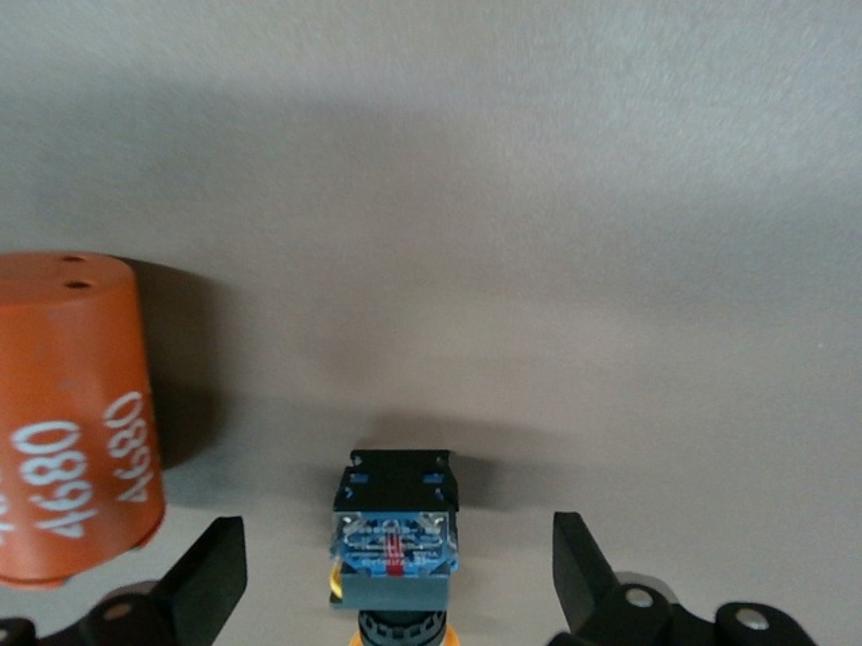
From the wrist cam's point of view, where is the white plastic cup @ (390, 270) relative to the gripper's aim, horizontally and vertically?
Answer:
White plastic cup not visible
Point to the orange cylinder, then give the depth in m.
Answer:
(68, 431), 0.126 meters
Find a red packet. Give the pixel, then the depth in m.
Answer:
Can't see any red packet
